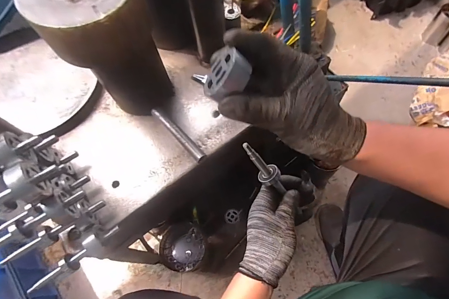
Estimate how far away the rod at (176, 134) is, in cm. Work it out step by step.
Edges: (153, 109), (203, 158)
True span ≈ 12.9 cm
Span in pixels = sqrt((203 - 153)^2 + (158 - 109)^2) = 70 px
Focal length ≈ 270 px
Depth = focal length * true span / span in pixels = 270 * 12.9 / 70 = 49.8 cm
